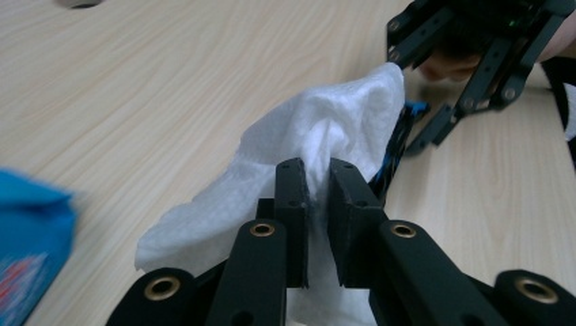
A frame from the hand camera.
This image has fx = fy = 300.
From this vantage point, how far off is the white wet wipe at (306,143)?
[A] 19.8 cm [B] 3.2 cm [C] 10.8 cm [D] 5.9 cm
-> [C]
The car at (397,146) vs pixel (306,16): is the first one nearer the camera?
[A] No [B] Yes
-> [B]
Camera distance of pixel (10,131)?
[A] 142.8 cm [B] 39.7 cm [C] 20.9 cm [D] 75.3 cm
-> [C]
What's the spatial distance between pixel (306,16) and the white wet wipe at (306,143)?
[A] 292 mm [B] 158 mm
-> [A]
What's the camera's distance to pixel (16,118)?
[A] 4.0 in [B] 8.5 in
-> [B]
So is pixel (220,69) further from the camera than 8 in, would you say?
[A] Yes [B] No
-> [A]
